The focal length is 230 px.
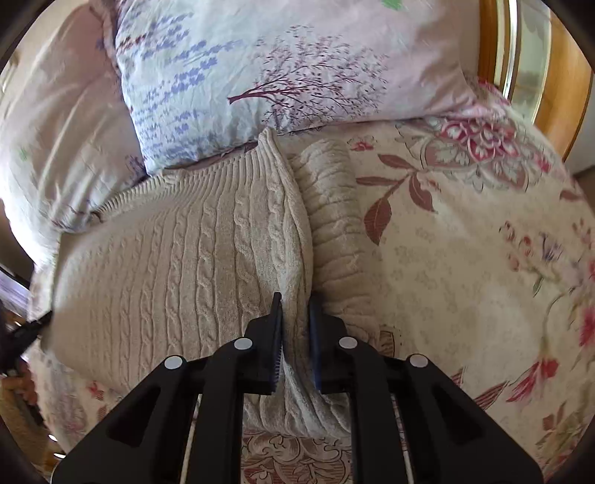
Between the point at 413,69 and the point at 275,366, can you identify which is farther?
the point at 413,69

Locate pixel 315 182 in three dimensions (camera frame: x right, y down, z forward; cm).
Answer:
(1.2, -4.0, 15.0)

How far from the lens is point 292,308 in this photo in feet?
0.357

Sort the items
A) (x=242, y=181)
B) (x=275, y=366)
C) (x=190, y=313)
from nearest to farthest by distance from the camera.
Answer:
(x=275, y=366), (x=190, y=313), (x=242, y=181)

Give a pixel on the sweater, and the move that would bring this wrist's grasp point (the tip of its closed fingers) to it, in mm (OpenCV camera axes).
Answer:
[167, 260], offset (-102, -22, 29)

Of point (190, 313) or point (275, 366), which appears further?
point (190, 313)

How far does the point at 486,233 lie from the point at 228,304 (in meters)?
0.186

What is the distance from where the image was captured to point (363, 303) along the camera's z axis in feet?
0.361

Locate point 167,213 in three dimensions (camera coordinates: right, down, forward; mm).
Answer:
(-123, -27, 194)

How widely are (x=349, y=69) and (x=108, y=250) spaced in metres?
0.294

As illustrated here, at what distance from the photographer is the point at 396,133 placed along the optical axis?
0.632ft

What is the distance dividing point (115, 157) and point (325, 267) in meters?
0.307

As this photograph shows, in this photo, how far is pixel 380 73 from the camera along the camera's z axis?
14.6 centimetres

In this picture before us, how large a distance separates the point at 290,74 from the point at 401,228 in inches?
5.99

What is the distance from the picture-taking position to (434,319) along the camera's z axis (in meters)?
0.111

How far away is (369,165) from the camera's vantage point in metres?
0.182

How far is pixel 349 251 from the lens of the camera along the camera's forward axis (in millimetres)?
122

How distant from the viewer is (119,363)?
0.123m
